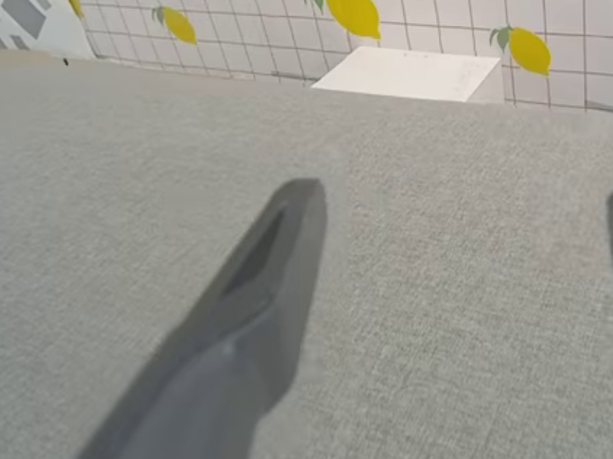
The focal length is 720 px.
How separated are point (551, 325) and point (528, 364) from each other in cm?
1.8

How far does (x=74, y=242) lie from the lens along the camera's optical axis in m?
0.34

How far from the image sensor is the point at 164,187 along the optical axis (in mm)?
361

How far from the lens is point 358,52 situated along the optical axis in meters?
0.98

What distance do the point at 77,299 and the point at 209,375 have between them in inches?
9.26

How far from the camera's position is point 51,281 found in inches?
12.51

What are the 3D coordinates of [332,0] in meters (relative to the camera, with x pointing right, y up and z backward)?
(0.036, 0.315, -0.972)

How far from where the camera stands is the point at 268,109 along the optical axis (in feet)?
1.37

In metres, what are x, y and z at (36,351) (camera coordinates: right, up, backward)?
(-0.094, -0.042, -0.285)

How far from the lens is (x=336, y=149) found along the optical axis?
1.171 feet

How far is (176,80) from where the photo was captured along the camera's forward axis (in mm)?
487

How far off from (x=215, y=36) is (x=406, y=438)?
101.4 centimetres

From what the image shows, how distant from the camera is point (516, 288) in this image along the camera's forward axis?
0.816 feet

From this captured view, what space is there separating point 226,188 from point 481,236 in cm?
12.9

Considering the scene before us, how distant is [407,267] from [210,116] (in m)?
0.19

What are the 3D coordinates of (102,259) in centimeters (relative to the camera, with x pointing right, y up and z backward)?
(-8.2, -1.2, -32.1)

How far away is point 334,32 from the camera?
3.301 feet
